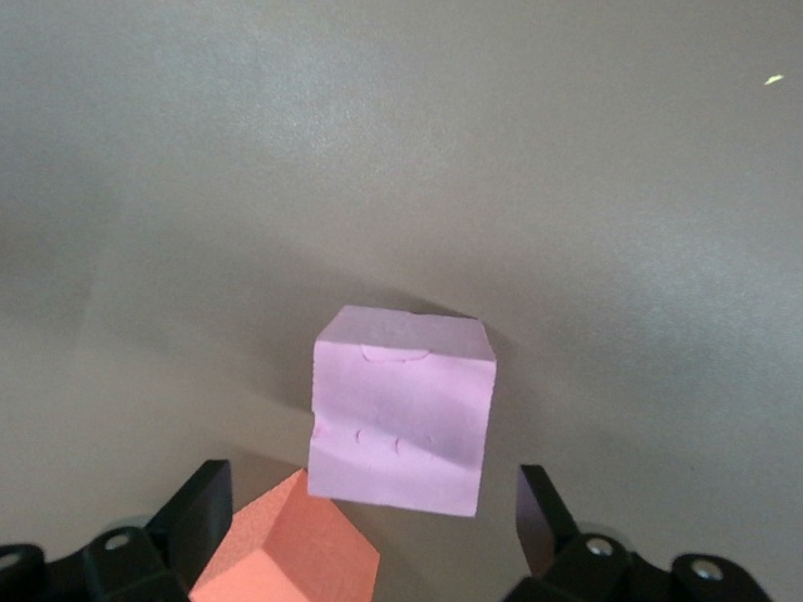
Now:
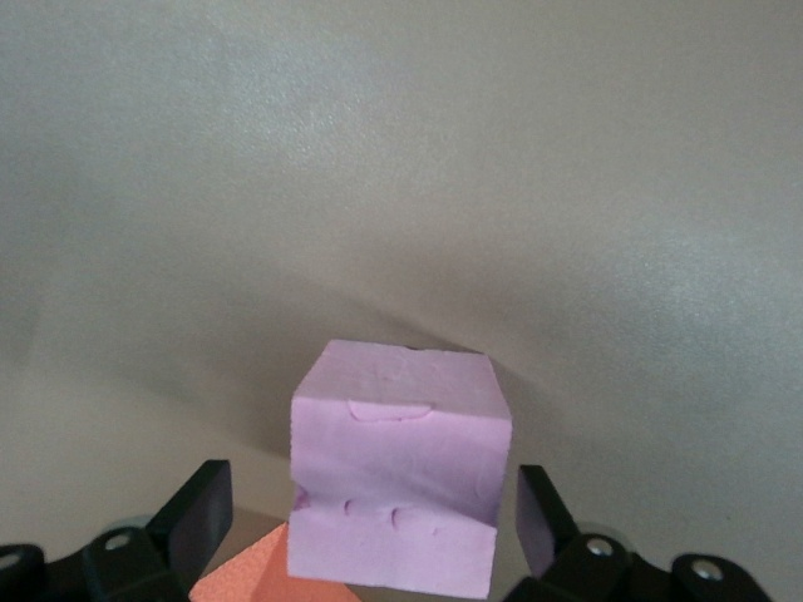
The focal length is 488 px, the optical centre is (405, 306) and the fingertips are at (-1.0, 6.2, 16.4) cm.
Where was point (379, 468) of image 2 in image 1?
[386, 402]
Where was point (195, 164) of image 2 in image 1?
[230, 152]
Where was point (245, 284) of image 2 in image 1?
[270, 255]
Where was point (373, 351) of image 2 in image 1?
[381, 314]
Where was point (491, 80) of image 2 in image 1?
[486, 81]
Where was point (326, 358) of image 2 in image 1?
[341, 317]
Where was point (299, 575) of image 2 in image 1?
[318, 494]
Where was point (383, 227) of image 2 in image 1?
[391, 207]
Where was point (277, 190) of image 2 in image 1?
[301, 174]
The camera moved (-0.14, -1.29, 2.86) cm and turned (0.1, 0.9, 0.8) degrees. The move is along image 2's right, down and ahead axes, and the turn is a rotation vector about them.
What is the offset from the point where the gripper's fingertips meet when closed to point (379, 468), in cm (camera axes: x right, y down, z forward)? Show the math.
Match in image 1: (386, 402)
Lens distortion: small
With the camera's turn undone = (386, 402) rotated by (-0.1, -0.9, -0.8) degrees = (380, 403)
Disparity in y = 403 - 468 = -65 px
Pixels from centre = 403 - 306 = 97 px
Depth = (focal length · move down - pixels from centre · move ahead) / disparity = (488 · (-1.29) - 97 · 2.86) / (-65) = (-629.52 - 277.42) / (-65) = -906.94 / (-65) = 14.0 cm
Right of the camera = (x - centre x) · depth / focal length = (379 - 405) · 14.0 / 488 = -0.7 cm
Down from the camera = (y - centre y) · depth / focal length = (468 - 306) · 14.0 / 488 = 4.6 cm
Offset = (right, down, depth) - fingertips = (-0.7, 4.6, 14.0) - (-1.0, 6.2, 16.4) = (0.3, -1.6, -2.4) cm
Between the fingers? maybe
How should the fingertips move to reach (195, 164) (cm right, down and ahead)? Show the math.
Match in image 1: (230, 152)
Lens distortion: small
With the camera's turn undone = (230, 152) rotated by (-0.1, -0.9, -0.8) degrees = (219, 155)
Disparity in x = 219 - 195 = 24 px
Pixels from centre = 219 - 405 = -186 px
Depth = (focal length · move right - pixels from centre · move ahead) / disparity = (488 · (-0.14) - (-186) · 2.86) / 24 = (-68.32 - (-531.96)) / 24 = 463.64 / 24 = 19.3 cm
Right of the camera = (x - centre x) · depth / focal length = (195 - 405) · 19.3 / 488 = -8.3 cm
Down from the camera = (y - centre y) · depth / focal length = (164 - 306) · 19.3 / 488 = -5.6 cm
Offset = (right, down, depth) - fingertips = (-8.3, -5.6, 19.3) - (-1.0, 6.2, 16.4) = (-7.3, -11.8, 2.9) cm
Between the fingers? no
